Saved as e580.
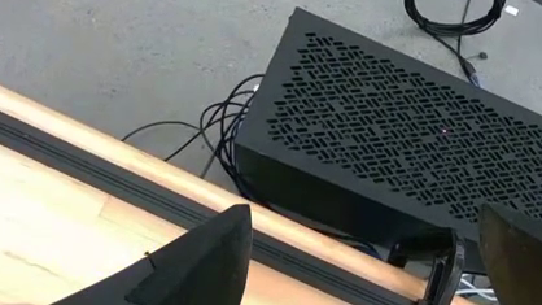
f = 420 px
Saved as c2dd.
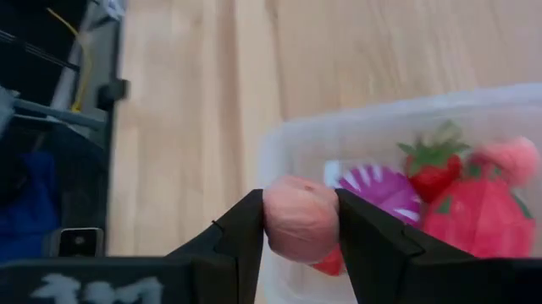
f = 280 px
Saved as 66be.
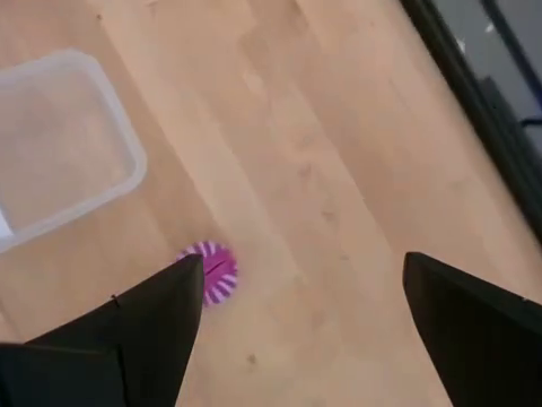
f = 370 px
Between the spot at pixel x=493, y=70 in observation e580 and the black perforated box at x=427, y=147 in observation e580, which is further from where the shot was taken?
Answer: The spot at pixel x=493, y=70 in observation e580.
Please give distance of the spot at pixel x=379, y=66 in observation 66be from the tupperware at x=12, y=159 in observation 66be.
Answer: 14.6 inches.
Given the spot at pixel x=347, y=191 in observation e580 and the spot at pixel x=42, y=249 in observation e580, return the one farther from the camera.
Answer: The spot at pixel x=347, y=191 in observation e580.
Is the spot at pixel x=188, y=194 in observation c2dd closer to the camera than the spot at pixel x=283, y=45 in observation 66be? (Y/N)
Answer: Y.
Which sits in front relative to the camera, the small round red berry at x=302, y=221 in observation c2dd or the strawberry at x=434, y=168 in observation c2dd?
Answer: The small round red berry.
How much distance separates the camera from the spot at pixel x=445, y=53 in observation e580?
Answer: 51.8 inches.
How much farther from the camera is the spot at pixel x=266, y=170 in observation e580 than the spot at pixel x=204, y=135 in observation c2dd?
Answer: 15.3 inches.
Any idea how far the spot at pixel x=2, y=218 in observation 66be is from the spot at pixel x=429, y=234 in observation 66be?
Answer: 15.9 inches.
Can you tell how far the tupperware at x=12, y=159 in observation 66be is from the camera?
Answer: 12.3 inches.
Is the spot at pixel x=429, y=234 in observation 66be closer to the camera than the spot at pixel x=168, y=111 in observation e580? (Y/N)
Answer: Y.
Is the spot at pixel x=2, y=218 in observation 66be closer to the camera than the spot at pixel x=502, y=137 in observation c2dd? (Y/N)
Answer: N.
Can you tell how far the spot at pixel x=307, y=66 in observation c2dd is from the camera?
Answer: 9.7 inches.
